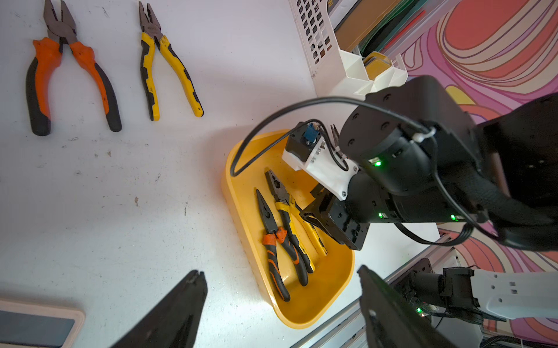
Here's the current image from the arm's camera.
(1) Gripper's trailing side when heading for the yellow-and-black-handled steel combination pliers near column 152, row 35, camera view: right or left?
a) left
b) right
Solution: b) right
(2) In the camera image, does the yellow-and-black-handled steel combination pliers near column 152, row 35 fail to be on the gripper's right?
a) yes
b) no
Solution: a) yes
